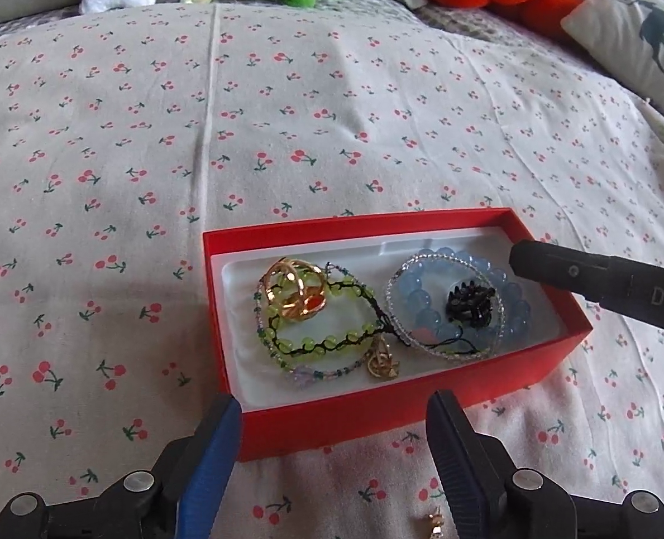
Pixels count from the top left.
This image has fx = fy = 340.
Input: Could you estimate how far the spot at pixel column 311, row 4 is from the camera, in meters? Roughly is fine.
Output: around 0.53 m
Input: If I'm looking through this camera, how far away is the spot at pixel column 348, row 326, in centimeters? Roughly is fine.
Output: around 18 cm
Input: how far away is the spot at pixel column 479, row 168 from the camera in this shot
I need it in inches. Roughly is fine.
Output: around 14 in
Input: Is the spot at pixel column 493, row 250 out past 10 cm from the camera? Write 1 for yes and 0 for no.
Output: 1
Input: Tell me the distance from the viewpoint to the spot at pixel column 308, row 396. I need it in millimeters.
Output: around 159 mm
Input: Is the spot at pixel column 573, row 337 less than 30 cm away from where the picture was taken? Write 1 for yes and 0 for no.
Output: 1
